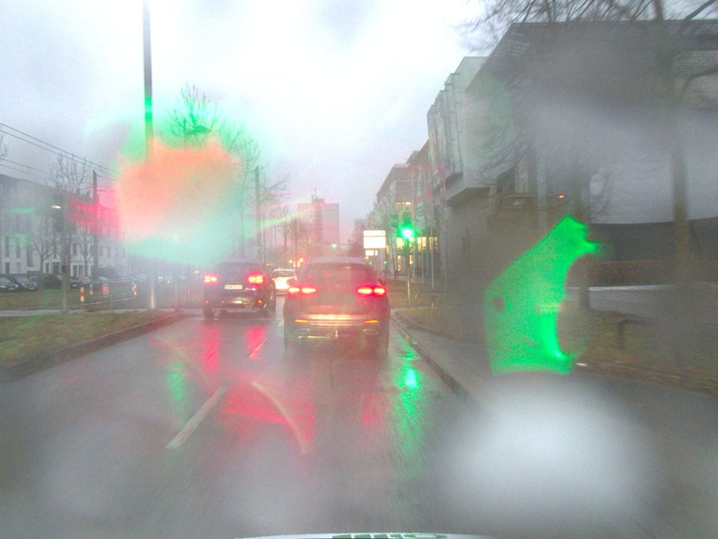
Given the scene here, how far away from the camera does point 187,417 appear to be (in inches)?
283

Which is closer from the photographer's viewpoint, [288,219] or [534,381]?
[534,381]

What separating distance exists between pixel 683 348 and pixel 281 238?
20.9ft

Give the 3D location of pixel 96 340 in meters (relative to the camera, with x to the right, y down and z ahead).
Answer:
(-4.93, 1.27, 13.59)

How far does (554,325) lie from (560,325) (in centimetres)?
32

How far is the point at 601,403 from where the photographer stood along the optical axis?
789 cm

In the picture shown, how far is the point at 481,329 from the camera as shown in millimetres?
14529

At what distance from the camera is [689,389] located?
811cm

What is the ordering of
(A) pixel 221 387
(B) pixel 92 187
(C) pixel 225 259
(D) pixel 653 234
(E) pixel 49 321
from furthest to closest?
(D) pixel 653 234 → (B) pixel 92 187 → (C) pixel 225 259 → (E) pixel 49 321 → (A) pixel 221 387

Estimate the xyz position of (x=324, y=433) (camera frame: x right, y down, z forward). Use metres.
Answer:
(-0.55, 2.52, 11.71)

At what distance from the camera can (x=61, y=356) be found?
1144 cm

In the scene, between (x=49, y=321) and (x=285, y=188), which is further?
(x=285, y=188)

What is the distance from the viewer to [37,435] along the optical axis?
21.1ft

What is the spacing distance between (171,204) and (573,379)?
55.6 feet

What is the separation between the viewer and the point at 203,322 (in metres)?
19.6

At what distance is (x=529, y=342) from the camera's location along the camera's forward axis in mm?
12105

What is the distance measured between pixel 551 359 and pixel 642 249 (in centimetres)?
6229

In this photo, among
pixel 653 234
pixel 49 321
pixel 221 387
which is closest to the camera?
pixel 221 387

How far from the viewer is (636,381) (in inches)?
348

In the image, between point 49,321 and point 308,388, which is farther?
point 49,321

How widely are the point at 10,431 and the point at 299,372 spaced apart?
558 centimetres

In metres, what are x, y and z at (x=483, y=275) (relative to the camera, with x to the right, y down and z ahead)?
(5.14, 0.24, 29.97)

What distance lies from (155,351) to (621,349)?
7687 millimetres
